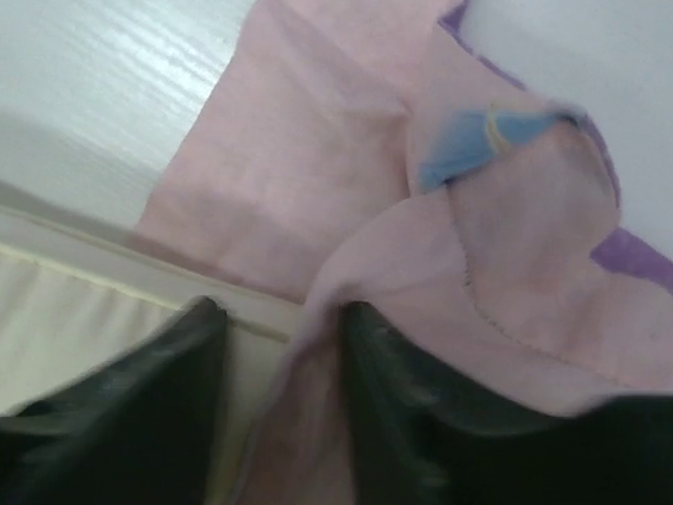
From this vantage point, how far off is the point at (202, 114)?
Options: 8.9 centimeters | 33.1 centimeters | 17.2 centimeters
17.2 centimeters
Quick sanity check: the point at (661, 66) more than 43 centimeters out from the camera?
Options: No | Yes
No
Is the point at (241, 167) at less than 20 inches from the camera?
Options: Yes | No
Yes
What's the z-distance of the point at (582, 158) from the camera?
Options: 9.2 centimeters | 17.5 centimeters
17.5 centimeters
